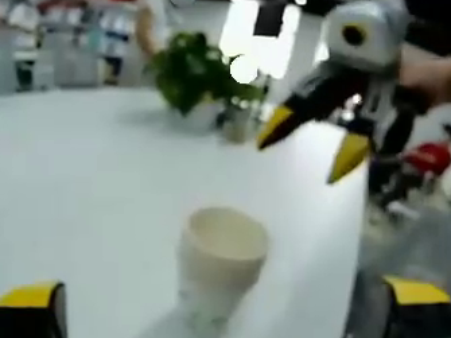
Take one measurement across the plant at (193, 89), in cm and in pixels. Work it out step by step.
Real span ≈ 19.9 cm
Endpoints: (175, 108), (222, 60)
Span in pixels = √((222 - 175)² + (108 - 60)²) = 67 px
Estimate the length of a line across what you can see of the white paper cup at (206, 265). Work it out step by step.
Real span ≈ 6.2 cm
Endpoints: (178, 254), (252, 284)
Span in pixels = √((252 - 178)² + (284 - 254)²) = 80 px
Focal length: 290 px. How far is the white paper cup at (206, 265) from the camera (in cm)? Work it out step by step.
Depth = focal length · real span / span in pixels = 290 · 6.2 / 80 = 22.5 cm
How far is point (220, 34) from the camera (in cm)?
552.9
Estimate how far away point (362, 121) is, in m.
0.23
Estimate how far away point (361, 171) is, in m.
0.95
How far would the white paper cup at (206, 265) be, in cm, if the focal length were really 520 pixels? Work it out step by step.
Depth = focal length · real span / span in pixels = 520 · 6.2 / 80 = 40.3 cm
